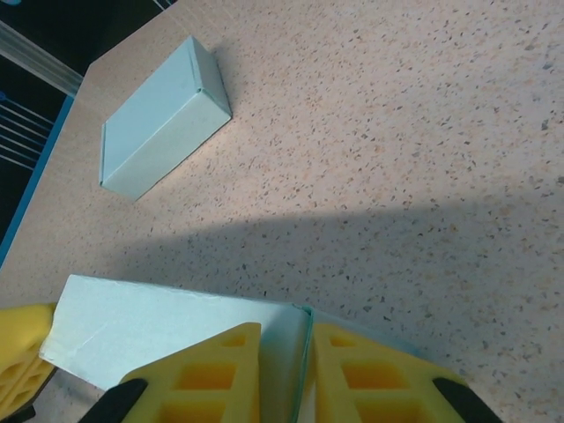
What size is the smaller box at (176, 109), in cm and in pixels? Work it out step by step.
Actual span: about 17.2 cm
Opposite edges: (101, 185), (218, 68)
Apparent span = sqrt((218 - 101)^2 + (185 - 68)^2) = 165 px
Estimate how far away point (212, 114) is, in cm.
32.0
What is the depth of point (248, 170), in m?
0.289
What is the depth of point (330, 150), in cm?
24.5
